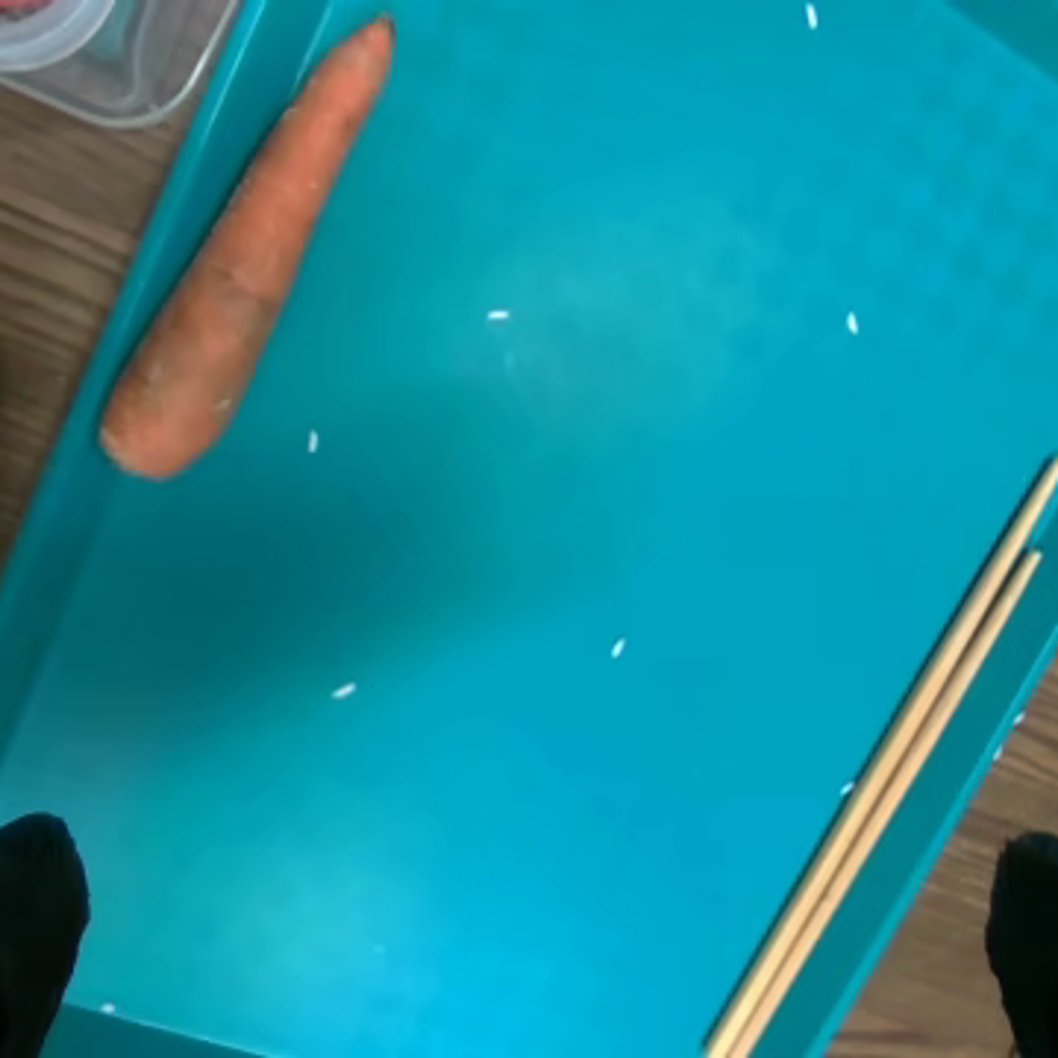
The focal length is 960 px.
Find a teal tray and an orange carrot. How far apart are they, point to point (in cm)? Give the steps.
Teal tray: pixel (462, 862), depth ≈ 30.6 cm
Orange carrot: pixel (195, 362), depth ≈ 23.4 cm
Difference in the image plane ≈ 15.9 cm
Depth difference = 30.6 − 23.4 = 7.2 cm
Total distance = √(difference in the image plane² + depth difference²) = √(15.9² + 7.2²) = 17.5 cm
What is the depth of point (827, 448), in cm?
29.7
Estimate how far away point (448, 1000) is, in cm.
31.7
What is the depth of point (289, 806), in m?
0.291
